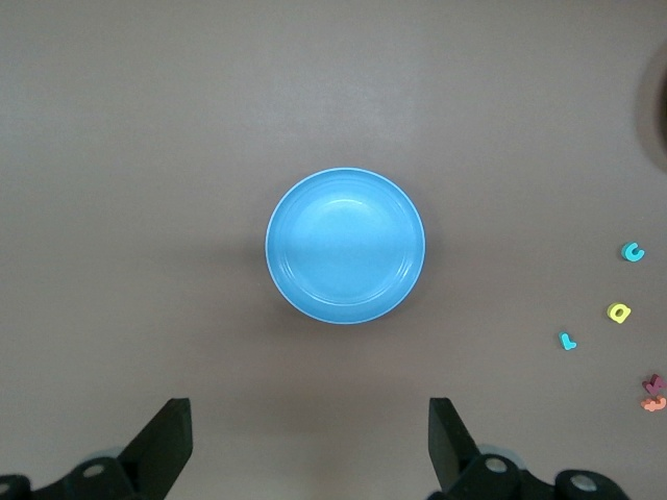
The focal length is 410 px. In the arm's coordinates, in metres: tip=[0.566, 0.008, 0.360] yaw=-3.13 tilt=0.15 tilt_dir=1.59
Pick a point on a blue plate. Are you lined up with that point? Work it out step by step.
Blue plate: pixel (346, 244)
Going straight down, the gripper lands at: (328, 237)
Gap right in the image: about 0.023 m
Gap up in the image: about -0.009 m
Image right, in the arm's axes = (cos(yaw), sin(yaw)) = (cos(-3.13), sin(-3.13)) = (-1.000, -0.012)
Image up, in the arm's axes = (-sin(yaw), cos(yaw)) = (0.012, -1.000)
Move = gap right * image right + gap up * image up = 0.023 * (-1.000, -0.012) + (-0.009) * (0.012, -1.000) = (-0.023, 0.009) m
Target = tip + move = (0.566, 0.008) + (-0.023, 0.009) = (0.543, 0.017) m
Distance to move = sqrt((-0.023)^2 + 0.009^2) = 0.025 m
Lined up (within 0.02 m)? 0.025 >= 0.02, so no
